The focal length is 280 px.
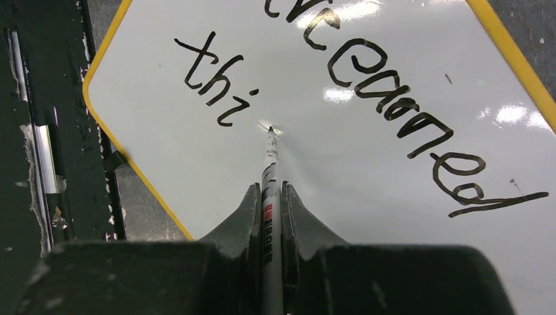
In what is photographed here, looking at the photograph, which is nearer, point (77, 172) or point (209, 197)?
point (209, 197)

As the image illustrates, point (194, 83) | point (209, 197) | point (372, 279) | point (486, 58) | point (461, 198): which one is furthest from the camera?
point (209, 197)

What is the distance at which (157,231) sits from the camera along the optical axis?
296 mm

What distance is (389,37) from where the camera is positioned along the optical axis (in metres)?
0.145

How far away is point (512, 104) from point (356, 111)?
7.3 centimetres

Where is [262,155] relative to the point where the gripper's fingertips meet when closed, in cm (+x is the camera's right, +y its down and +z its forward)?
(-0.9, -1.9, 5.5)

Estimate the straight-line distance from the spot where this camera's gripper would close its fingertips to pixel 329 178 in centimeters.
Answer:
5.3

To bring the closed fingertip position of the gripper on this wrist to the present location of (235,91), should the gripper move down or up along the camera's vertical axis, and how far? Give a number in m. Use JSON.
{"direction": "up", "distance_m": 0.062}

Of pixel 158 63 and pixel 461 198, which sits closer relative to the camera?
pixel 461 198

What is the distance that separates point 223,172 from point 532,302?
0.214 metres

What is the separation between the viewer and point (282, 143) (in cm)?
19.4

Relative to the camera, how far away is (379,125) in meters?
0.163

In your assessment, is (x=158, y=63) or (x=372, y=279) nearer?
(x=372, y=279)

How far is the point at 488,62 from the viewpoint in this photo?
132 mm

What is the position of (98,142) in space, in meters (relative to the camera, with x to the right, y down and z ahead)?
(-0.185, -0.017, 0.292)

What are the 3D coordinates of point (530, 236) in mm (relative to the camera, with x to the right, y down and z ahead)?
(137, 42, 152)

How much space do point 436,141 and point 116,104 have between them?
250mm

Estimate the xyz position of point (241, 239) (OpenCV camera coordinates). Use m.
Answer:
(-0.010, 0.022, 0.077)

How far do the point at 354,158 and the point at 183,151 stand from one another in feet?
0.459

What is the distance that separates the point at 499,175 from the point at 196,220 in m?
0.228

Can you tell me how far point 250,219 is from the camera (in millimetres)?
94

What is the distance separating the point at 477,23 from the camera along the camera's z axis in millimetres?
129

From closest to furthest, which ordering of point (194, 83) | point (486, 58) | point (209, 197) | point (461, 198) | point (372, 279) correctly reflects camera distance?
point (372, 279) < point (486, 58) < point (461, 198) < point (194, 83) < point (209, 197)

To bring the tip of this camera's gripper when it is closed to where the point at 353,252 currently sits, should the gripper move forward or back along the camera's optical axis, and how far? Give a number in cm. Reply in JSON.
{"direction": "back", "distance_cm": 11.6}

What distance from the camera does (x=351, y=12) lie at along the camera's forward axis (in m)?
0.148

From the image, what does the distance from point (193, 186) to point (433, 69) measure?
19.7 centimetres

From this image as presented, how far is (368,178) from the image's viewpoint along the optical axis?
177 millimetres
